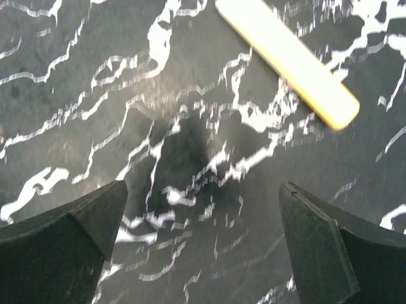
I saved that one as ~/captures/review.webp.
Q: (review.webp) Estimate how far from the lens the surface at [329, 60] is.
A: It's roughly 0.193 metres from the lens.
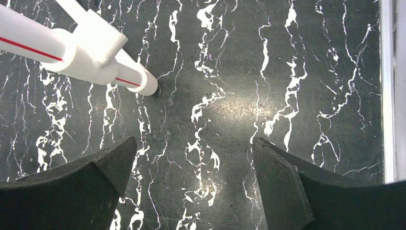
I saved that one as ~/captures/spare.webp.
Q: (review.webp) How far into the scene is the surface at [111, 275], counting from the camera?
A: Roughly 0.197 metres.
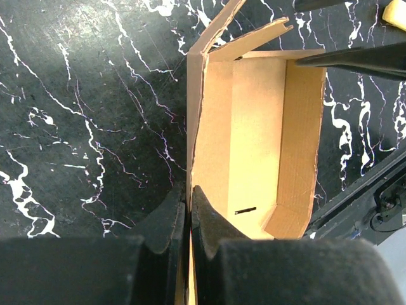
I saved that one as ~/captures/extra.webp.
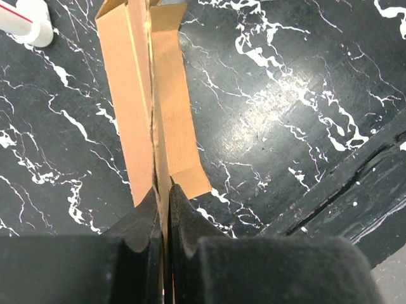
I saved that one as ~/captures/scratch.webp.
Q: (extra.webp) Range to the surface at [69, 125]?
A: It's roughly 0.226 metres from the lens.
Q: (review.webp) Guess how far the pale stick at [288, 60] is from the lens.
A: It's roughly 0.177 metres from the lens.
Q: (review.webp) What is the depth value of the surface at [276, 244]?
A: Estimated at 0.205 metres.
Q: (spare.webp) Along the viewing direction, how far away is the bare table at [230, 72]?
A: Roughly 0.308 metres from the viewpoint.
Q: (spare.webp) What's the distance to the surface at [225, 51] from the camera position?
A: Maybe 0.312 metres.
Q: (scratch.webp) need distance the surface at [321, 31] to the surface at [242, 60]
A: ~0.101 metres
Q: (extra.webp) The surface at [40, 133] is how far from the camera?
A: I'd say 0.218 metres.
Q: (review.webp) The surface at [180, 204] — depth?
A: Somewhere near 0.196 metres.
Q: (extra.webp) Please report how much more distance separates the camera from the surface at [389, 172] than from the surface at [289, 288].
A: By about 0.407 metres.
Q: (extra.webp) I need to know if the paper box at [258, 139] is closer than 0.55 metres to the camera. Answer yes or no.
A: yes
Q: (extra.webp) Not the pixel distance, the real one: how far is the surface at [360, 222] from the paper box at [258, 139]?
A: Somewhere around 0.269 metres.
